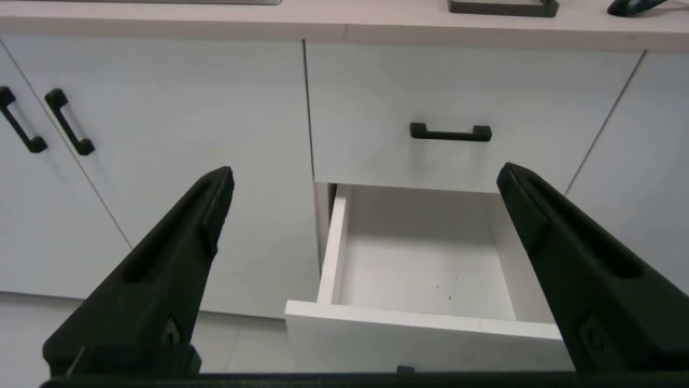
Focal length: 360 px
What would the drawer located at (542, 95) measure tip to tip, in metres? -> around 0.362 metres
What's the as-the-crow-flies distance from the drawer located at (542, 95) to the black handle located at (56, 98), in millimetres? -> around 624 millimetres
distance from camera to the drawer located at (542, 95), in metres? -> around 0.419 metres
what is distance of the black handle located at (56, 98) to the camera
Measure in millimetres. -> around 473 millimetres
